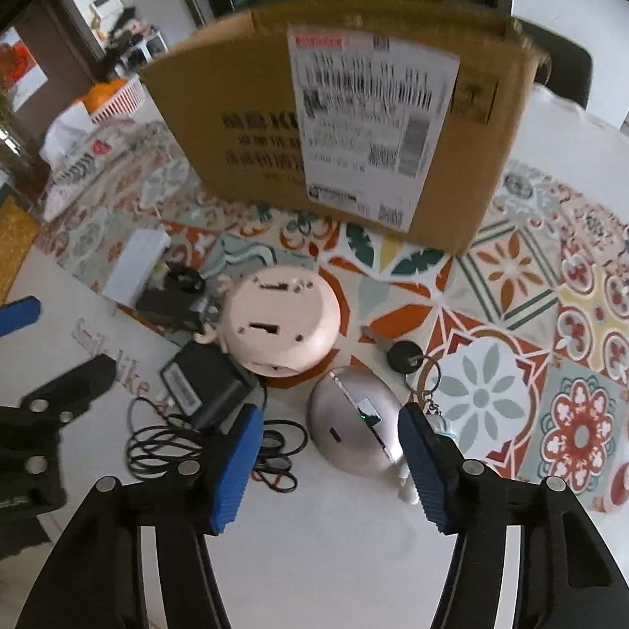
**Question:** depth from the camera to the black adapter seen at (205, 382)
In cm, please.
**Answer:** 16.5 centimeters.

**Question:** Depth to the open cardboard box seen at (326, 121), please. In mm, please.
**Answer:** 131 millimeters.

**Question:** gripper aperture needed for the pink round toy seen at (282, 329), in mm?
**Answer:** 70 millimeters.

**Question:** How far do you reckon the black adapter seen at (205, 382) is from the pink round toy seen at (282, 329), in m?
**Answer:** 0.057 meters.

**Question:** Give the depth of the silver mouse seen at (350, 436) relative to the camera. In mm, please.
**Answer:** 147 millimeters.

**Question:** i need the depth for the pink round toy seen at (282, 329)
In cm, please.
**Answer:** 16.3 centimeters.

